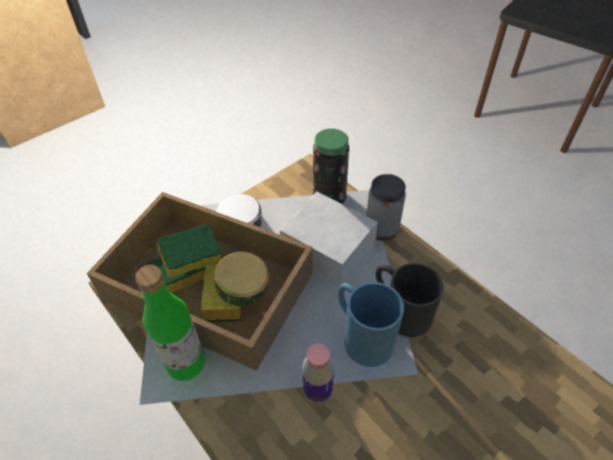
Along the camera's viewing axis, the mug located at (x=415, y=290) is 838 millimeters out.
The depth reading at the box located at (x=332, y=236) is 864 millimeters.
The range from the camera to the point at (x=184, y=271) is 831 millimeters.
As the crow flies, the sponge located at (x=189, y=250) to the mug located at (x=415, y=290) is 373 millimeters.
